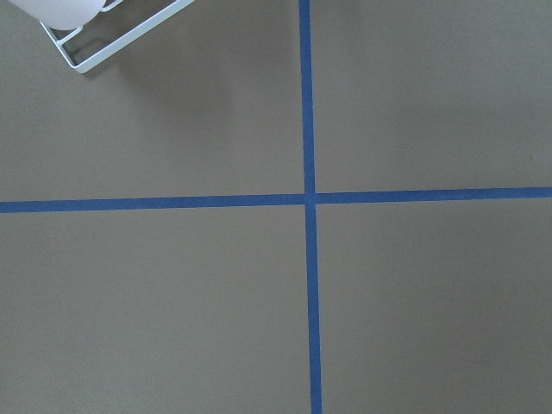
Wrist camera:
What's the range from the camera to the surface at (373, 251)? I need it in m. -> about 0.364m
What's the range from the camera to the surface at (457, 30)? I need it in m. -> about 0.368m
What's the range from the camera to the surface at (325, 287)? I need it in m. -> about 0.363m
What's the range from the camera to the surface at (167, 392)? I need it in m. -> about 0.360m
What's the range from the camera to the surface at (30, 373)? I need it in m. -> about 0.359m
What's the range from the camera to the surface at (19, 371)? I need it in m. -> about 0.359m
